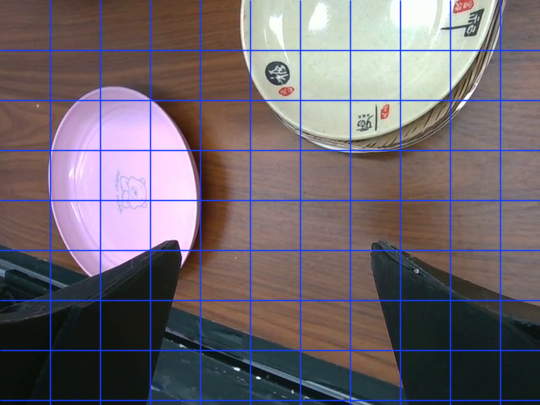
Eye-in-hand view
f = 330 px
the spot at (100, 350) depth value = 3.3 in
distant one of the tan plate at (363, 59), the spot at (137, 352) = The tan plate at (363, 59)
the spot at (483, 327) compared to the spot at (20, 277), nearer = The spot at (483, 327)
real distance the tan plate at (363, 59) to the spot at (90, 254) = 13.0 in
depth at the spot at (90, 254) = 14.1 in
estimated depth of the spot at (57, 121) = 15.0 in
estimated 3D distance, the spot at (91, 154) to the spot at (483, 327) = 15.1 in
